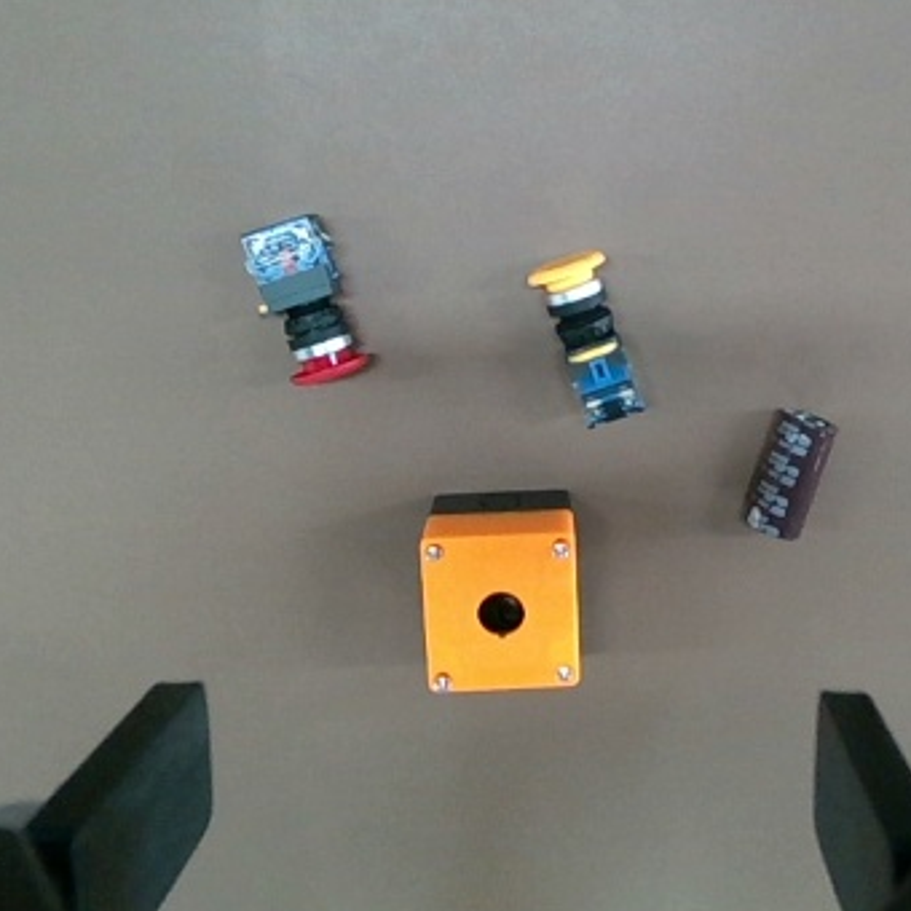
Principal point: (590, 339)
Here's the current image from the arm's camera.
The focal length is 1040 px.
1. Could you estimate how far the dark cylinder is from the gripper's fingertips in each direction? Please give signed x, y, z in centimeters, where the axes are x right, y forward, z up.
11.1, 35.6, -0.6
